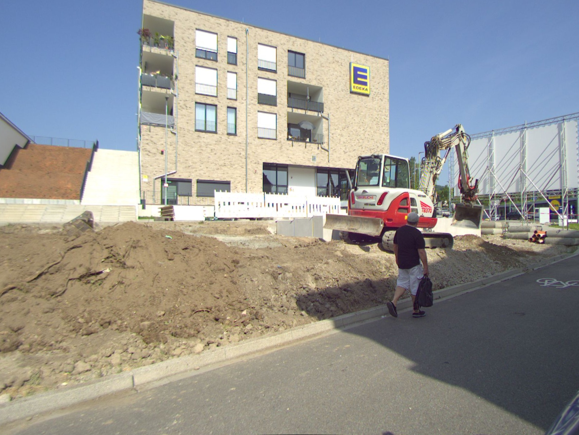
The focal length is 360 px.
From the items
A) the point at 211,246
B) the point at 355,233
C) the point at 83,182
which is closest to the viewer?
the point at 211,246

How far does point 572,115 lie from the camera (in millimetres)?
16008

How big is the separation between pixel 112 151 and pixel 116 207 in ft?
57.0

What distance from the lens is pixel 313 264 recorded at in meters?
6.68

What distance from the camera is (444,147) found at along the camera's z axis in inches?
444

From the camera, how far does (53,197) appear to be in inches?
1061

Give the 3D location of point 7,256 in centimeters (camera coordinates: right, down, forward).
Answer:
(-401, 53, 525)

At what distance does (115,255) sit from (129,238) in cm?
38

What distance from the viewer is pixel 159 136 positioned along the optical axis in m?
29.6

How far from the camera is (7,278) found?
4.87 meters

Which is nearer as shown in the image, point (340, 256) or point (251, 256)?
point (251, 256)

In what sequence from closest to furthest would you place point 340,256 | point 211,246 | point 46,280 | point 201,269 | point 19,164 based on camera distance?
point 46,280
point 201,269
point 211,246
point 340,256
point 19,164

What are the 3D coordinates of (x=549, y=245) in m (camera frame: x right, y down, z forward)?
(11.34, 1.19, 15.31)

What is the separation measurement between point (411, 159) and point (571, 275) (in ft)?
16.5

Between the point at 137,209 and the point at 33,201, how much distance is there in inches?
303

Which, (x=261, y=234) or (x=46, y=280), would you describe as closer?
(x=46, y=280)

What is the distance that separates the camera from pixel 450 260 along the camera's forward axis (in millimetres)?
8937

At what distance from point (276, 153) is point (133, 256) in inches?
1134

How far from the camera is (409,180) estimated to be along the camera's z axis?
10474 millimetres

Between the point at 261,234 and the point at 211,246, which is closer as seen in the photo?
the point at 211,246

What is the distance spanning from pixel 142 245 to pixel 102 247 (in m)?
0.56

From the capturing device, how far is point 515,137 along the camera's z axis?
58.7ft

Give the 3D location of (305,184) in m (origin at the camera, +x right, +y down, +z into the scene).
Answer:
(1.69, -3.25, 37.15)
